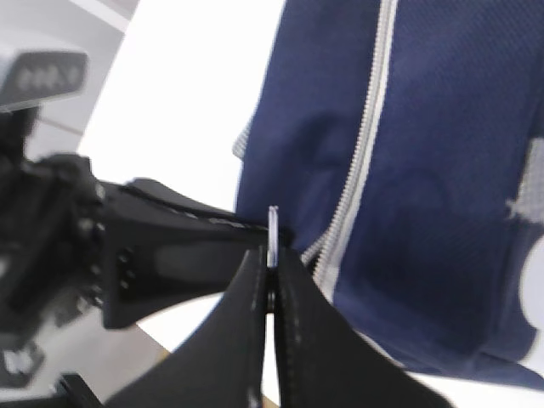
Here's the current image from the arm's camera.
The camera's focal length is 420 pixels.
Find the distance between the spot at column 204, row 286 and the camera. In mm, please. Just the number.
194
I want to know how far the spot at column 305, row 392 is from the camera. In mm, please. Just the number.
58
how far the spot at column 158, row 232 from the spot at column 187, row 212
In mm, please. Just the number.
21
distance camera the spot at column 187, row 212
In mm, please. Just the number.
203
